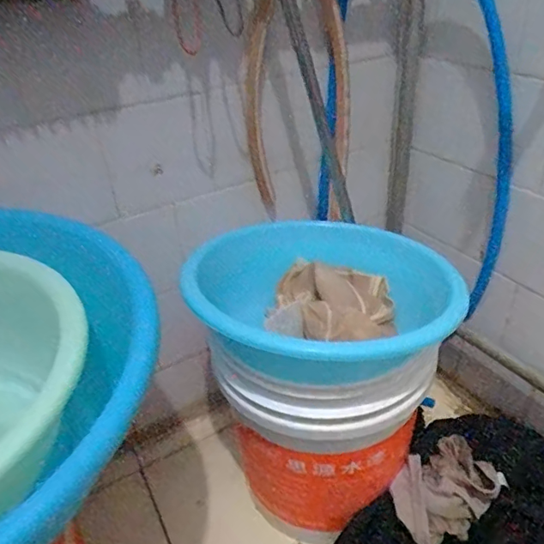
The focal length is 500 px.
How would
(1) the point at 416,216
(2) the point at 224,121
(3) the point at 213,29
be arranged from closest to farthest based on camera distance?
(3) the point at 213,29
(2) the point at 224,121
(1) the point at 416,216

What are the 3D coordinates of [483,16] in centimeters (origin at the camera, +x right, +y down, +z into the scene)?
(27.6, -33.3, 64.8)

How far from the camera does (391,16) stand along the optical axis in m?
0.76

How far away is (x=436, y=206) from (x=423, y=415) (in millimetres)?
387

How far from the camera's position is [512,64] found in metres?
0.62

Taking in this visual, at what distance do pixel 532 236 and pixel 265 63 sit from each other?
45.3 cm

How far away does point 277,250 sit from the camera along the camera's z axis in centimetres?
73.9

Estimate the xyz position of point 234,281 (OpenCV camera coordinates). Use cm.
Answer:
(-5.2, 1.4, 69.7)

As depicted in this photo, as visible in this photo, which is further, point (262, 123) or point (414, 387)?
point (262, 123)

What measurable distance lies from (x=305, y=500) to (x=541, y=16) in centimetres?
67.3

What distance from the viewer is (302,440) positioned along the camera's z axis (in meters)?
0.60

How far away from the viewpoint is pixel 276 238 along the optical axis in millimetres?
733

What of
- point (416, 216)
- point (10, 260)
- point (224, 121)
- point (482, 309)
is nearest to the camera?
point (10, 260)

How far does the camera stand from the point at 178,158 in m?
0.69

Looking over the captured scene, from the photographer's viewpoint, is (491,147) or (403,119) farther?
(403,119)

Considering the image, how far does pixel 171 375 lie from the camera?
0.89m

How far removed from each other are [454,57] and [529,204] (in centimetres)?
23.9

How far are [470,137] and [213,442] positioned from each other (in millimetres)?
685

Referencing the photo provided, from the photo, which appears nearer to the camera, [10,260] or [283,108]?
[10,260]

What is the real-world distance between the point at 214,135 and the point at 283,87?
0.417ft

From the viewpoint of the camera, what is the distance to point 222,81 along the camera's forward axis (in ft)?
2.22

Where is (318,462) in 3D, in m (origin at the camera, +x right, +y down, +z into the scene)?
(0.059, 0.240, 0.623)

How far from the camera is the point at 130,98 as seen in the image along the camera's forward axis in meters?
0.65
